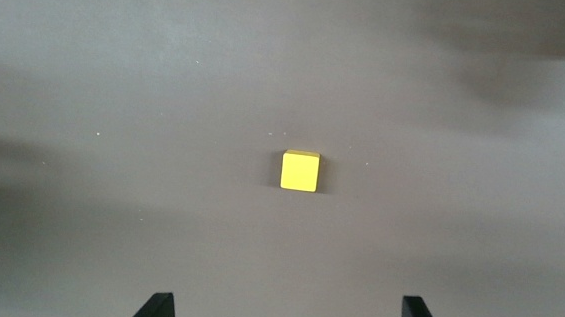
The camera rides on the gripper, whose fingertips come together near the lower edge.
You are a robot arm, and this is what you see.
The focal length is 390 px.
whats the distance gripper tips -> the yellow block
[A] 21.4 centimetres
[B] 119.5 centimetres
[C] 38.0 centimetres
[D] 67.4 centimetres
[C] 38.0 centimetres

